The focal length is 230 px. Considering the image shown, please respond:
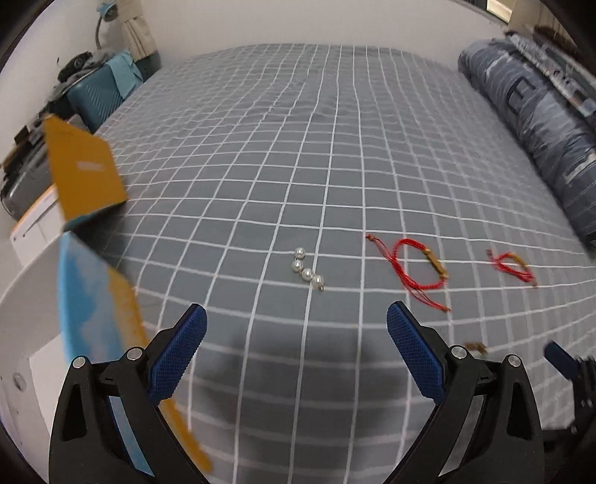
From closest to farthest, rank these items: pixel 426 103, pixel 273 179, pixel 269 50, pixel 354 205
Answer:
1. pixel 354 205
2. pixel 273 179
3. pixel 426 103
4. pixel 269 50

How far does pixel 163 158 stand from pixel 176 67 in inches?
29.13

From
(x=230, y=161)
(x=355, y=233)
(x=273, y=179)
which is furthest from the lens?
(x=230, y=161)

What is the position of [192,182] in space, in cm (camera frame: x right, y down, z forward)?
(-16.1, -9.1, 31.6)

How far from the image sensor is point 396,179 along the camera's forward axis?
1.007 ft

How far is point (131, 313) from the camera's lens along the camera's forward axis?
7.27 inches

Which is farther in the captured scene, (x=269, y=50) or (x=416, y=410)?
(x=269, y=50)

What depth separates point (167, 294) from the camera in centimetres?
21.4

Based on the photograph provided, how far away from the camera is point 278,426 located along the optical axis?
146 millimetres

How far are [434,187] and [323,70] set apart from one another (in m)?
0.55

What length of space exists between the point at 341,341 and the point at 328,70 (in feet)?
2.45

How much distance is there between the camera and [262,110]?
44.6 cm

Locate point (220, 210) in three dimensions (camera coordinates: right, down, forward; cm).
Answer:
(-9.8, -4.0, 27.8)

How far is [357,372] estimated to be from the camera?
17.0 cm

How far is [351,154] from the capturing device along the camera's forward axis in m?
0.34

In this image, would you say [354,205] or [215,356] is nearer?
[215,356]

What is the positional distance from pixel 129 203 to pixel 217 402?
326 mm

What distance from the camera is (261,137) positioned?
14.92 inches

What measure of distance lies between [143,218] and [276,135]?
26.5 centimetres

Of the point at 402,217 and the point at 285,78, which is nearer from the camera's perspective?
the point at 402,217

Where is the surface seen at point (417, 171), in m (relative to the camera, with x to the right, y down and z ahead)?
(0.192, -0.114, 0.321)

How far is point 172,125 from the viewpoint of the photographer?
0.45 m

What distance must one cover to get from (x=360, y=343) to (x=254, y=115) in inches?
18.27
